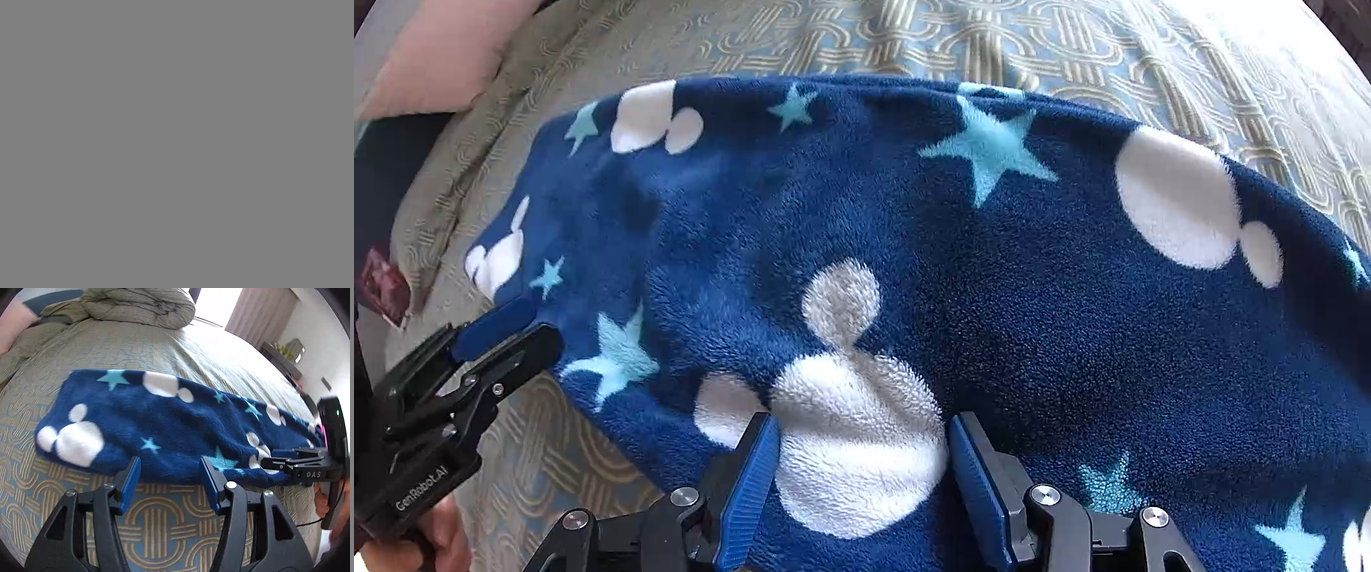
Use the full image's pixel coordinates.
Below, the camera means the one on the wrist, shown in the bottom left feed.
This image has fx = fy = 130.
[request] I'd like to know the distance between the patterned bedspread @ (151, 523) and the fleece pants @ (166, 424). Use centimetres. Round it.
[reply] approx. 12 cm
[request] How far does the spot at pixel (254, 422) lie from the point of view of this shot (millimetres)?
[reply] approx. 233 mm
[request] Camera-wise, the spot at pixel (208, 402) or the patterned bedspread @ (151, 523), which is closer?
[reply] the patterned bedspread @ (151, 523)
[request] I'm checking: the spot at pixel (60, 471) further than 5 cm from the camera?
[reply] yes
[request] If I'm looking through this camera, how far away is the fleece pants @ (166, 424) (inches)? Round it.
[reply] approx. 7 in
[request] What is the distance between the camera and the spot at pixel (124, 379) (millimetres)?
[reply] approx. 200 mm
